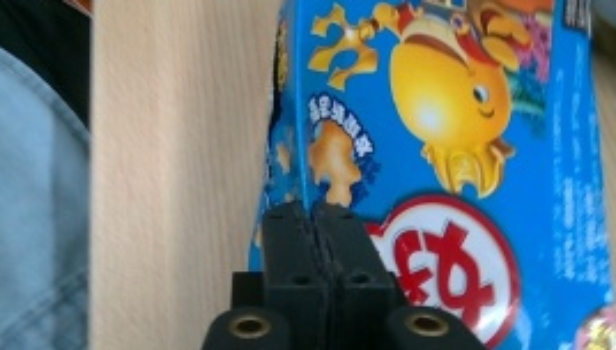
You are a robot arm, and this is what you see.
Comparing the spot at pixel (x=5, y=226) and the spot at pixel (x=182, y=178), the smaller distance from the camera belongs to the spot at pixel (x=182, y=178).
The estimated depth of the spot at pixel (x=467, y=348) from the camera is 6.8 cm.
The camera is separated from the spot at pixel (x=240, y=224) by 15.1 cm.
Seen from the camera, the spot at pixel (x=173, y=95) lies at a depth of 16.8 cm.
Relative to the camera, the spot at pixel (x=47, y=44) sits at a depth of 24.0 cm.
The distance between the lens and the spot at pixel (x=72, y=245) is 19.0 cm.
